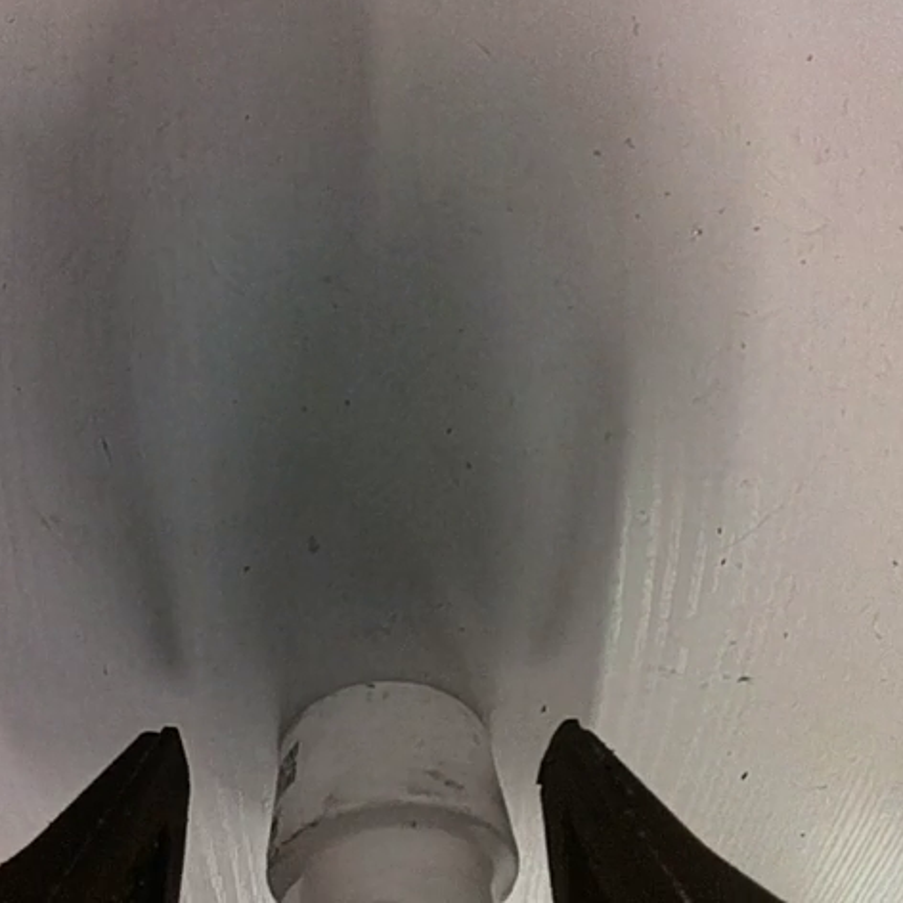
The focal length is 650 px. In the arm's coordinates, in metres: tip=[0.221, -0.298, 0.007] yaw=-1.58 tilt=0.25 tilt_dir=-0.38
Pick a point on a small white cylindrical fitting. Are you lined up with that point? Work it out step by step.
Small white cylindrical fitting: pixel (391, 789)
Spot straight below the gripper: (376, 762)
Error right in the image ≈ 0.000 m
Error up in the image ≈ 0.010 m, after correcting for the viewing angle (in raw pixels, the point is below the landing spot)
Image right, in the arm's axes = (cos(yaw), sin(yaw)) = (cos(-1.58), sin(-1.58)) = (-0.009, -1.000)
Image up, in the arm's axes = (-sin(yaw), cos(yaw)) = (1.000, -0.009)
Move = error right * image right + error up * image up = 0.000 * (-0.009, -1.000) + 0.010 * (1.000, -0.009) = (0.010, 0.000) m
Target = tip + move = (0.221, -0.298) + (0.010, 0.000) = (0.231, -0.298) m
Distance to move = sqrt(0.010^2 + 0.000^2) = 0.010 m
Lined up (within 0.02 m)? 0.010 < 0.02, so yes
